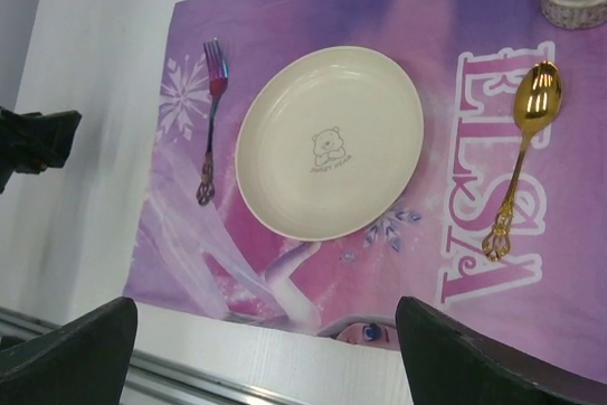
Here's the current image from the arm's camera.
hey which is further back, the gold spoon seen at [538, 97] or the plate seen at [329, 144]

the plate

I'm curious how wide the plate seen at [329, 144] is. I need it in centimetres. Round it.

approx. 20 cm

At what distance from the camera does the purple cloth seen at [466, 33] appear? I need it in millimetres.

approx. 401 mm

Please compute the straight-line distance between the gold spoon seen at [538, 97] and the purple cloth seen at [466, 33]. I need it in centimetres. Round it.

approx. 10 cm

